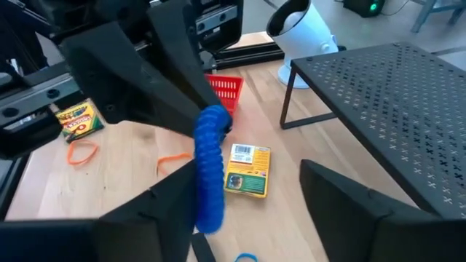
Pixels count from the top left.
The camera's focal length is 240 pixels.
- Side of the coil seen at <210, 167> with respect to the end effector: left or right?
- Left
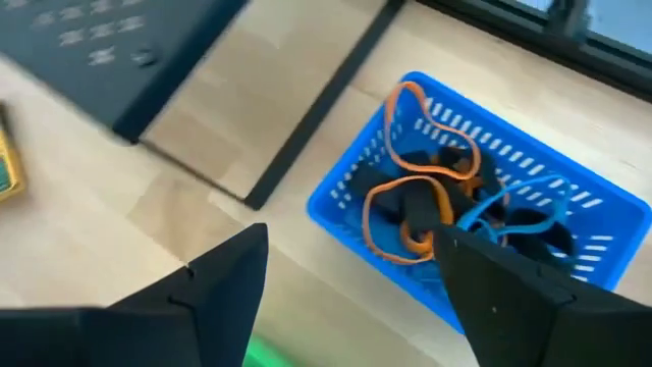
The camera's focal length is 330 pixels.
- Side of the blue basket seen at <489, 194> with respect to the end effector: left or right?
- Right
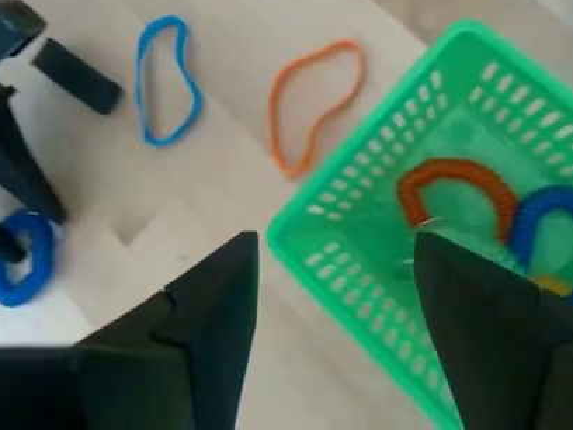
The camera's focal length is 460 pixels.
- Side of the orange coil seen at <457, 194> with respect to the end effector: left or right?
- Right
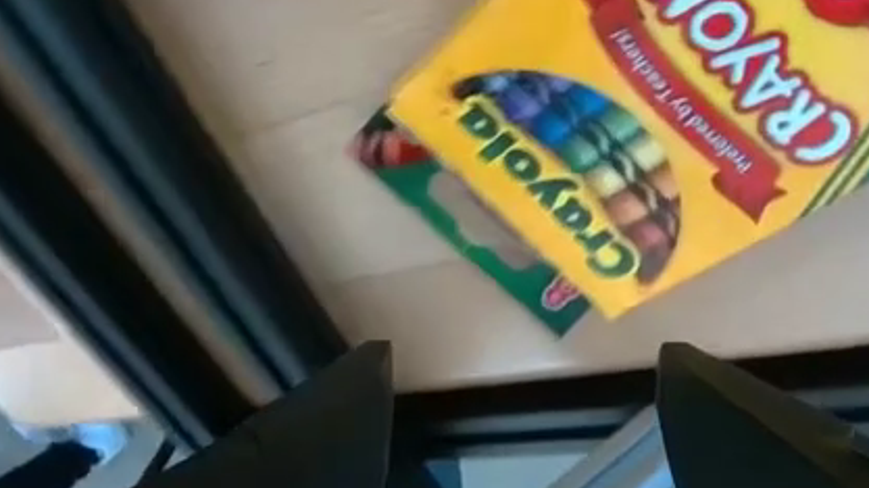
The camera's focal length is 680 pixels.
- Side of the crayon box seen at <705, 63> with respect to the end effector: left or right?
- Right
